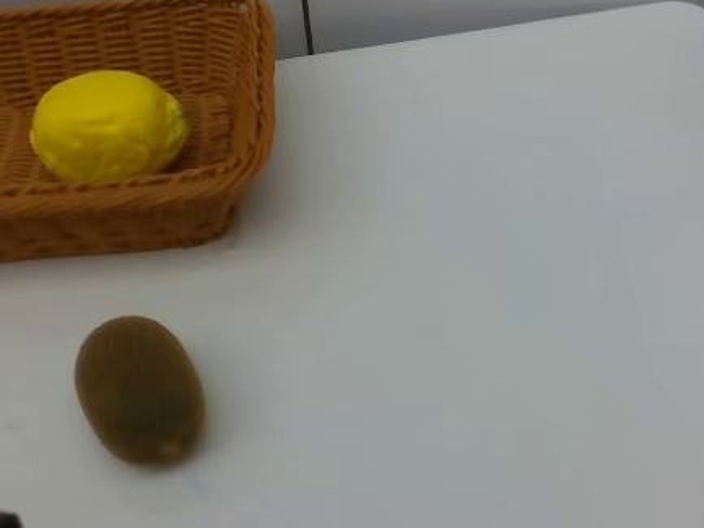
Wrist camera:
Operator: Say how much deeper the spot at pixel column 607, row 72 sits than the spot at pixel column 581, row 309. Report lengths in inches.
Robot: approximately 6 in
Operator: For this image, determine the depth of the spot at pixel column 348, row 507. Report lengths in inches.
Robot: approximately 17 in
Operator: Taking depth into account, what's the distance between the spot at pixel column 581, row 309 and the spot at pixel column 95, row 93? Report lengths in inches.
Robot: approximately 12 in
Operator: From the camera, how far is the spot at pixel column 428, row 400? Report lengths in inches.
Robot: approximately 18 in
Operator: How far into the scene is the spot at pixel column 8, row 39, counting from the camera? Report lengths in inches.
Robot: approximately 26 in
